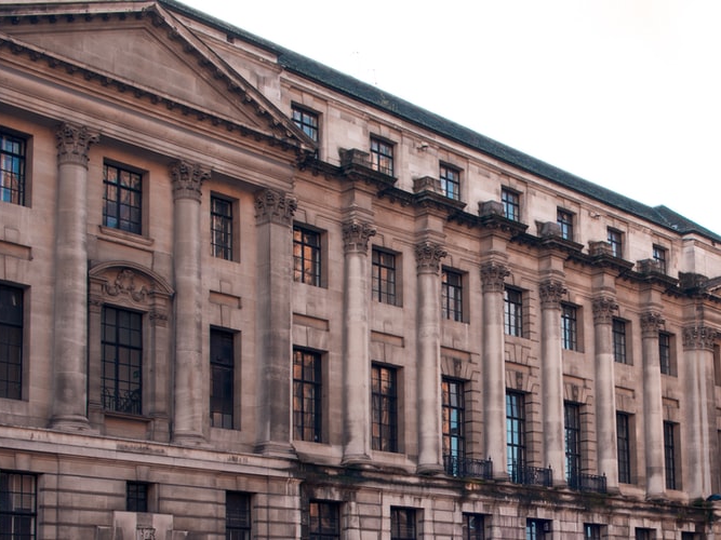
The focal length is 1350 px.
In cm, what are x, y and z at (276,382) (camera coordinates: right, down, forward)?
(-248, 333, 3964)

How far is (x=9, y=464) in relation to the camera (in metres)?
32.4

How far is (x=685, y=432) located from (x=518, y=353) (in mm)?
12203

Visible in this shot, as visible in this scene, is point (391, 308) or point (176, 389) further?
point (391, 308)

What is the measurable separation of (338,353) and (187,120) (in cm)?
953

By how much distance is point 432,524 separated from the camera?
44.9 metres

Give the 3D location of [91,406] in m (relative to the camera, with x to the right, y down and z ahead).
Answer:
(-7.06, 3.59, 35.17)

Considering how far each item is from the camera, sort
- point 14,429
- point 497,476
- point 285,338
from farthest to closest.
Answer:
point 497,476 → point 285,338 → point 14,429

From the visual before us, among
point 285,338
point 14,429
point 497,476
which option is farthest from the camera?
point 497,476

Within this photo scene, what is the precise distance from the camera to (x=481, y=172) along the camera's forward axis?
5108 cm

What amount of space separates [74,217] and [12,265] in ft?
6.87

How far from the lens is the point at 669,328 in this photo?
194ft

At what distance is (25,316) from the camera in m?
34.3

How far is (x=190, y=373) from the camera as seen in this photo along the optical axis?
37295 millimetres

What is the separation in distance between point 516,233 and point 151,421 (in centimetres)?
1890

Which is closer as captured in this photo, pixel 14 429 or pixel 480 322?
pixel 14 429

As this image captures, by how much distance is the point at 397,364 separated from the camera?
149 feet

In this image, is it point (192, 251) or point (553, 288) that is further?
point (553, 288)

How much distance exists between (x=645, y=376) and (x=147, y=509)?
2766 centimetres

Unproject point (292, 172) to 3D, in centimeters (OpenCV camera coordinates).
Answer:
(-212, -304, 4183)

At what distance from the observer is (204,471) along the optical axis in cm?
3699

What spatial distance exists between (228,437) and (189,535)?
3471mm

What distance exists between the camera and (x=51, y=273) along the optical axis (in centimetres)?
3486
